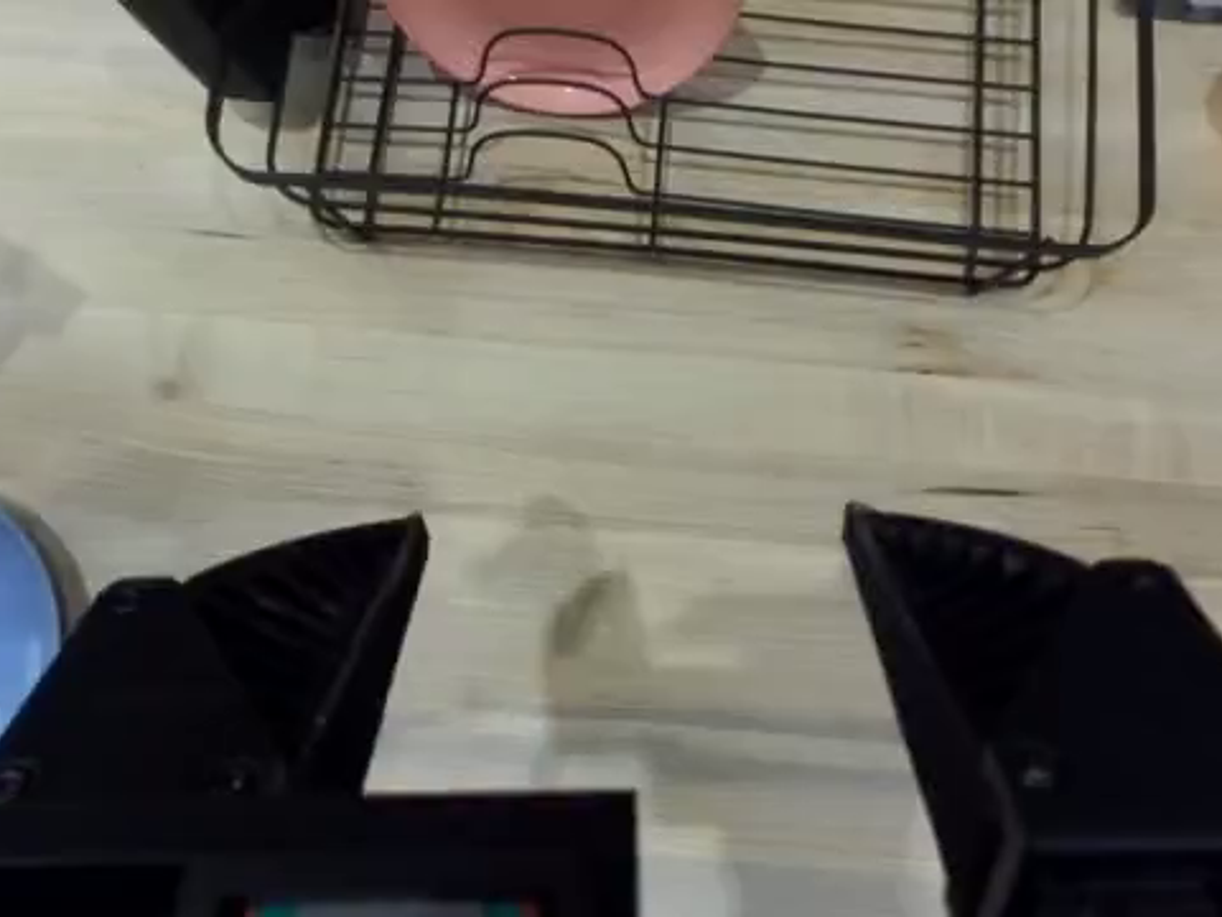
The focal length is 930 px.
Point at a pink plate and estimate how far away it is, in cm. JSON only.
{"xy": [462, 42], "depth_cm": 46.5}
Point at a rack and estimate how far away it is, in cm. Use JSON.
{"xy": [892, 141], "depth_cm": 49.7}
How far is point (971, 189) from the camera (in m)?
0.490
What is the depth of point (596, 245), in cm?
48.2
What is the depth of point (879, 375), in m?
0.471
